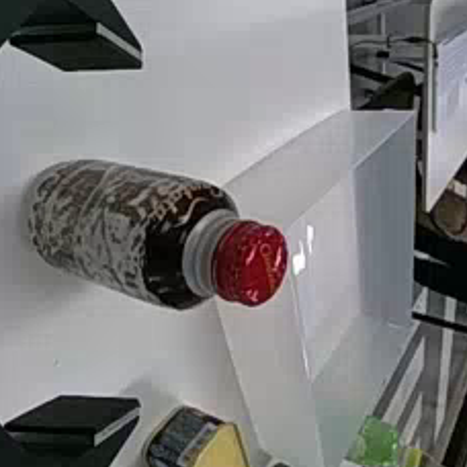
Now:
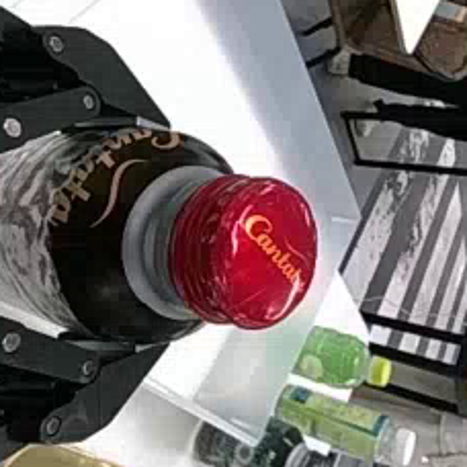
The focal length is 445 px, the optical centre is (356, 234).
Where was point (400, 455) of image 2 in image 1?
out of view
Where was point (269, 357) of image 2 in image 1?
[337, 423]
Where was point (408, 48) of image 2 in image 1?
[427, 207]
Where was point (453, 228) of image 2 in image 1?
[412, 383]
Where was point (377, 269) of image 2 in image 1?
hidden
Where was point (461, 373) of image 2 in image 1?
out of view
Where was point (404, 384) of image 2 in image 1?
out of view
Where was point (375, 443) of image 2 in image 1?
out of view
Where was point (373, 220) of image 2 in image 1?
hidden
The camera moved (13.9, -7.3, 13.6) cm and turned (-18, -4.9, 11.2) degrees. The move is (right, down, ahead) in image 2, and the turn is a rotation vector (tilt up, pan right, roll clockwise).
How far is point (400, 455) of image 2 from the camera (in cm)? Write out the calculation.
In image 1: out of view, so can't triangulate
Estimated depth ~ 53.1 cm
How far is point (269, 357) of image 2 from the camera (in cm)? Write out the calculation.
In image 1: (337, 423)
Lens distortion: small
With the camera's turn undone = (337, 423) rotated by (18, 4.9, -11.2) degrees = (396, 271)
Disparity in x = 396 - 269 = 127 px
Pixels from centre = 396 - 356 = 40 px
Depth = (focal length * move right - pixels from centre * move ahead) / disparity = (445 * 13.9 - 40 * 13.6) / 127 = (6185.5 - 544) / 127 = 5641.5 / 127 = 44.4 cm
